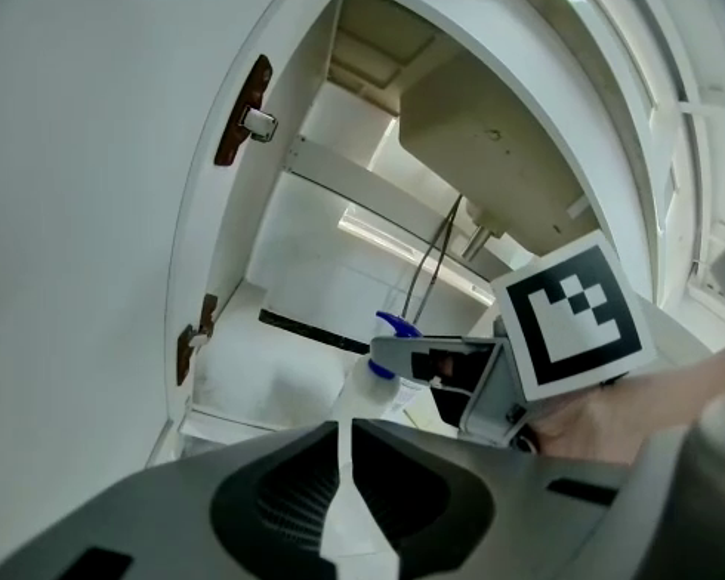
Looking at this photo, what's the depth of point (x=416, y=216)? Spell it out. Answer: sixty centimetres
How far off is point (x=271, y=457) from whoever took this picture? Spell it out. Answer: six centimetres
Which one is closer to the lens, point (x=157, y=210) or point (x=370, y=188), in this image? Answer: point (x=157, y=210)
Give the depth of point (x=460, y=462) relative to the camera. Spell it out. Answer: six centimetres
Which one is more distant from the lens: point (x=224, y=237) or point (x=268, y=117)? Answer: point (x=224, y=237)
